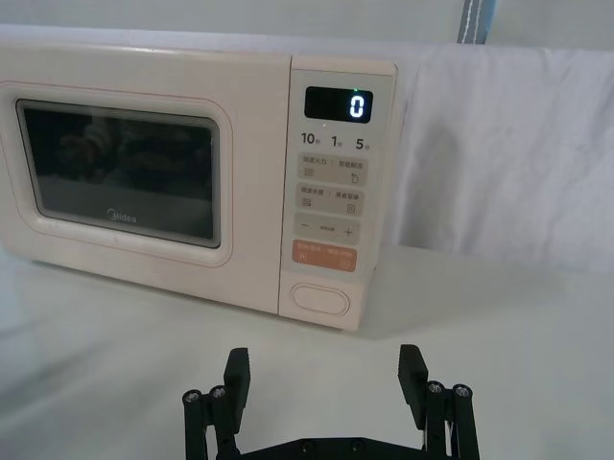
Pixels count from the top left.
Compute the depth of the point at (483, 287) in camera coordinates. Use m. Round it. Close to 0.49 m.
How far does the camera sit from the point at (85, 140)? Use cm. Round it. About 37 cm.
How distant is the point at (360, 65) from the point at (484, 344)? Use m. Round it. I'd say 0.30 m.
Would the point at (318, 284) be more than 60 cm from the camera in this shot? No.
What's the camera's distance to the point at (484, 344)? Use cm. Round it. Maybe 38 cm.
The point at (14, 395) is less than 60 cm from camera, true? Yes.
